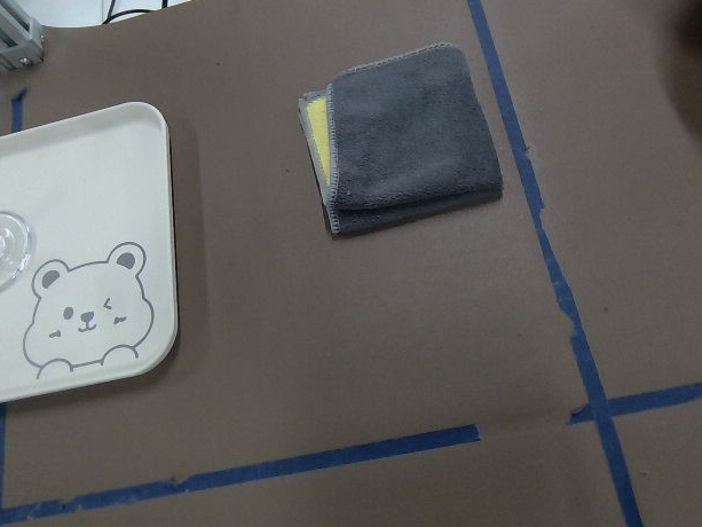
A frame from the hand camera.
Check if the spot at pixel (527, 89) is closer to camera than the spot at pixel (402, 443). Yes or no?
no

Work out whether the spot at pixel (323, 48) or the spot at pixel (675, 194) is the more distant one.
The farther one is the spot at pixel (323, 48).

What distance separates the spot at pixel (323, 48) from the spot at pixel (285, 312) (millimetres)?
Best guess: 220 mm.

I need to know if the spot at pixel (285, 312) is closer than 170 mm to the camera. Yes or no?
no

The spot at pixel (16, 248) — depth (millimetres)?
Looks like 416 mm.

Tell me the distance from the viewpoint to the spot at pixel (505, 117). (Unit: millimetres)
It's about 382 mm away.

